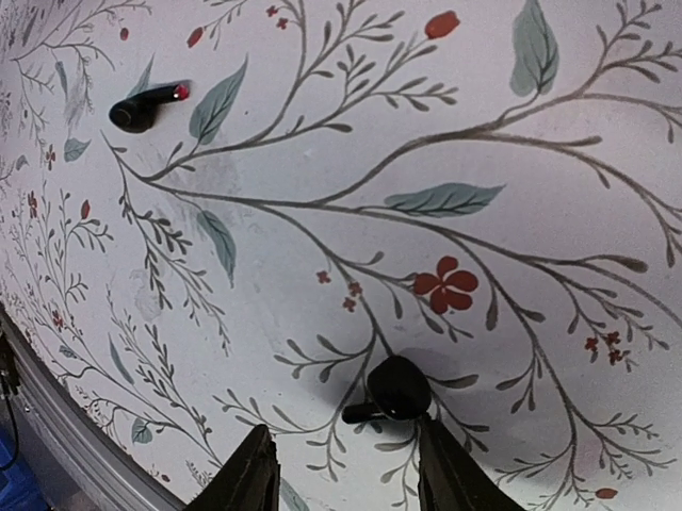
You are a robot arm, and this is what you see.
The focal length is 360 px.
Input: How far is the spot at (445, 435) from me, looking through this camera? Roughly is fine.
Output: Roughly 81 mm.
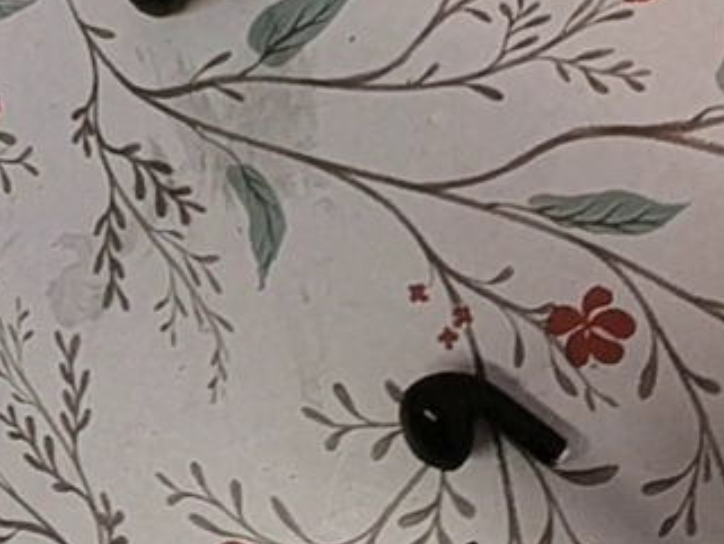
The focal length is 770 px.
Input: How far is the spot at (440, 375) from me, looking through this camera? Roughly is fine.
Output: Roughly 144 mm.
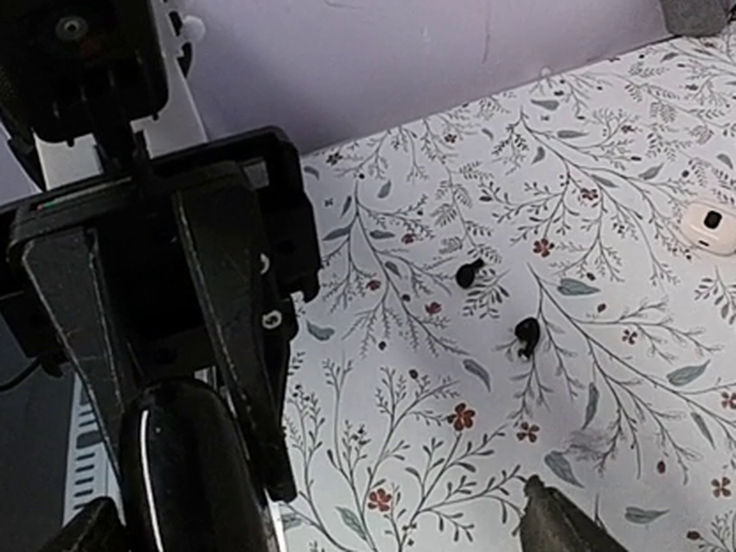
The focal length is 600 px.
Input: How far is the spot at (498, 317) from me, looking through this camera? Roughly is fine.
Output: Roughly 444 mm.
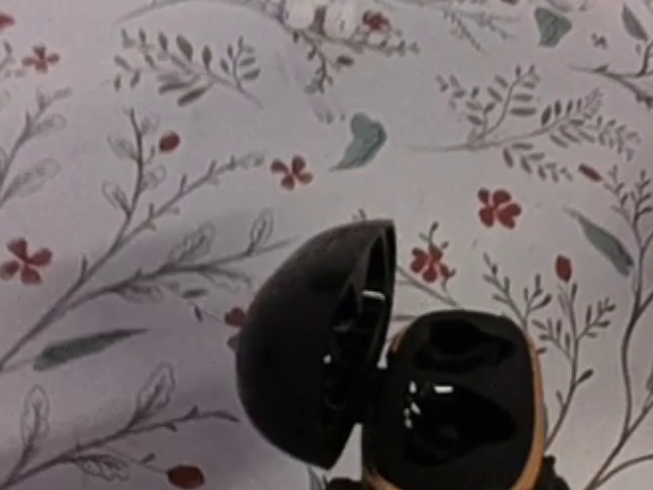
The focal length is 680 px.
Input: How far is the spot at (469, 371) from me, looking through this camera? Roughly is fine.
Output: Roughly 91 mm.
